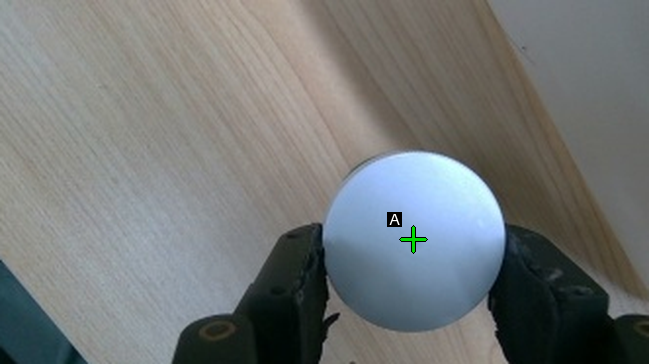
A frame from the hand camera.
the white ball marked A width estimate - 3.8 cm
